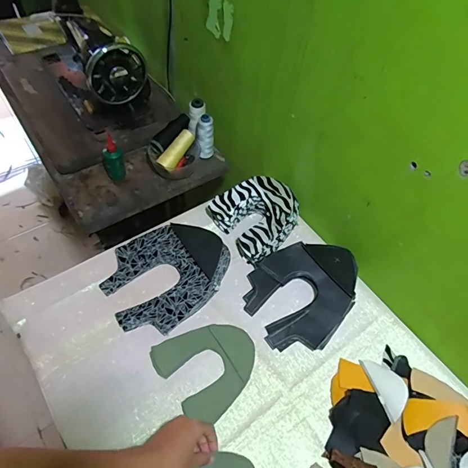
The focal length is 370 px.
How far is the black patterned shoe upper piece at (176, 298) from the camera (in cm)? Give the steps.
Endpoints: (115, 316), (230, 256)
True size: about 25.3 cm
Size in pixels = sqrt((230 - 115)^2 + (316 - 256)^2) = 130 px
Depth = focal length * true size / size in pixels = 370 * 25.3 / 130 = 72.0 cm
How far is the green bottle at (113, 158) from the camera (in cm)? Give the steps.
Endpoints: (107, 133), (117, 182)
True size: about 11.7 cm
Size in pixels = sqrt((117 - 107)^2 + (182 - 133)^2) = 50 px
Depth = focal length * true size / size in pixels = 370 * 11.7 / 50 = 86.6 cm
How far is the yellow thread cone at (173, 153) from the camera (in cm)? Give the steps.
Endpoints: (192, 133), (163, 167)
True size: about 10.7 cm
Size in pixels = sqrt((192 - 163)^2 + (167 - 133)^2) = 45 px
Depth = focal length * true size / size in pixels = 370 * 10.7 / 45 = 88.0 cm
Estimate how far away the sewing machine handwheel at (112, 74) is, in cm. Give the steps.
Endpoints: (115, 42), (115, 105)
True size: about 14.2 cm
Size in pixels = 105 - 42 = 63 px
Depth = focal length * true size / size in pixels = 370 * 14.2 / 63 = 83.4 cm
